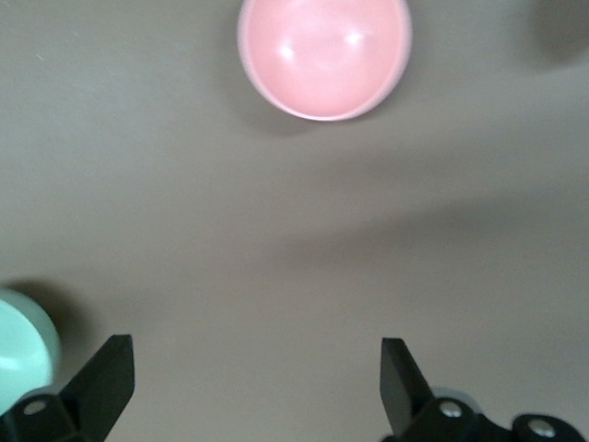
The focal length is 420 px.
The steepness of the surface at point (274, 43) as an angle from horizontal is 44 deg.
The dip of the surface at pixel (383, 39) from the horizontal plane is 51 deg.
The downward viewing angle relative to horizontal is 75 deg.
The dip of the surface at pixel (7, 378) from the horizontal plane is 21 deg.
